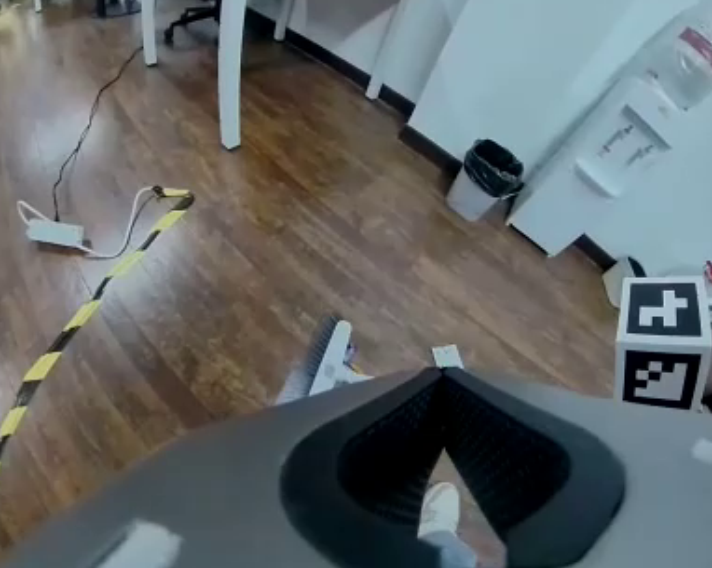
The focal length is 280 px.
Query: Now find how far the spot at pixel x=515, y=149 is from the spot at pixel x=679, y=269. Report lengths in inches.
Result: 45.5 in.
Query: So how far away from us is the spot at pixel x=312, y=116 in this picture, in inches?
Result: 48.1 in.
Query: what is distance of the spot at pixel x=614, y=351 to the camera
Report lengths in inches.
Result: 37.4 in.
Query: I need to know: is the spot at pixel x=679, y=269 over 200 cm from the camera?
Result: No.
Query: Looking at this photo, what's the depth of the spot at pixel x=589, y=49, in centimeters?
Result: 52.9 cm.
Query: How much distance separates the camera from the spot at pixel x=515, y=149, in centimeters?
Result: 96.1 cm.
